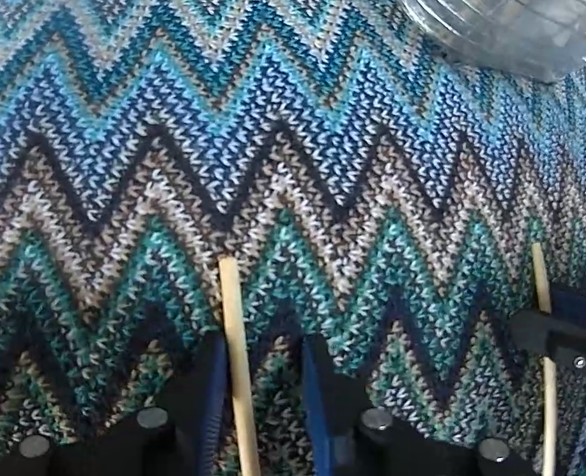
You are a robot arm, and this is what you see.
Where along the depth axis is the spot at column 22, row 399, counting from the camera?
0.100 m
Taking depth into account, what's the distance between the spot at column 190, row 355 and the spot at column 163, row 230?
0.043 m
Taking 0.2 m as the threshold, is the spot at column 17, row 22 beyond it from the camera? Write 1 for yes and 0 for no.
0
The spot at column 190, row 355 closer than the spot at column 356, row 156? Write 1 for yes and 0 for no.
1
Give the depth of the spot at column 213, row 247 relative to the camera.
0.132 m
Could you work out the distance between the spot at column 356, row 156 and the spot at column 22, row 399?
0.155 m
